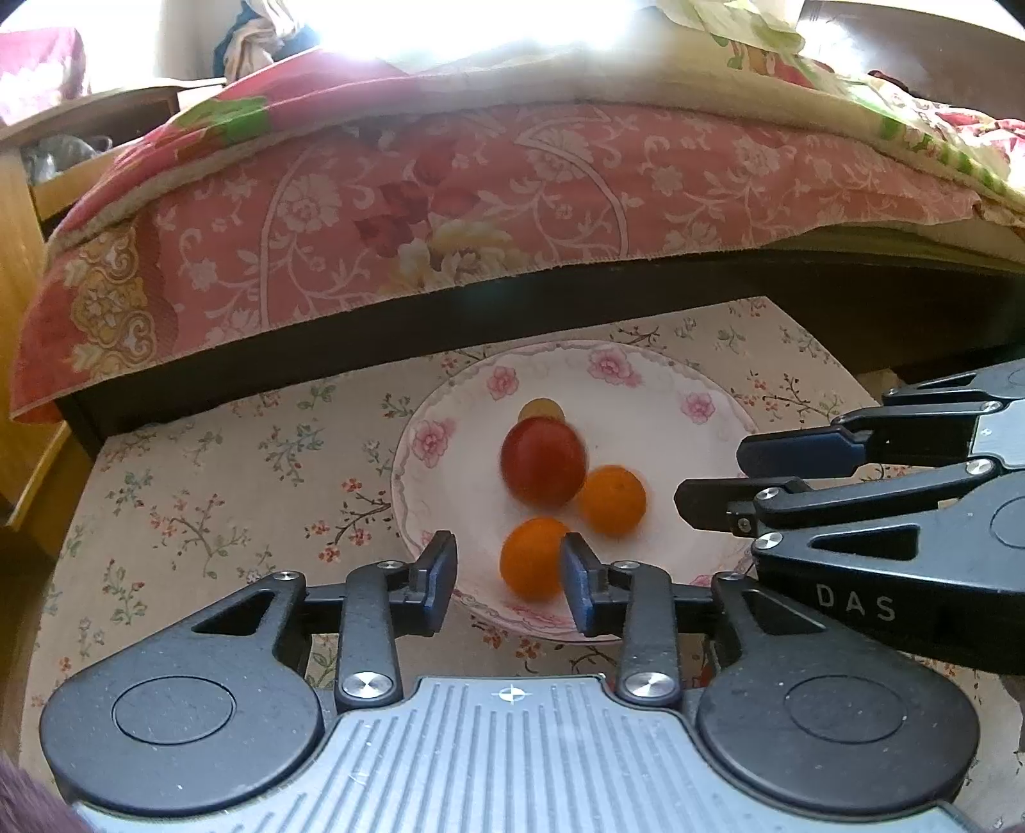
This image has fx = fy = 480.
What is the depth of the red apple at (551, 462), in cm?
22.1
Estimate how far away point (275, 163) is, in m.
0.246
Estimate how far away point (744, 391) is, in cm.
29.2
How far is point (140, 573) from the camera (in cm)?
20.8
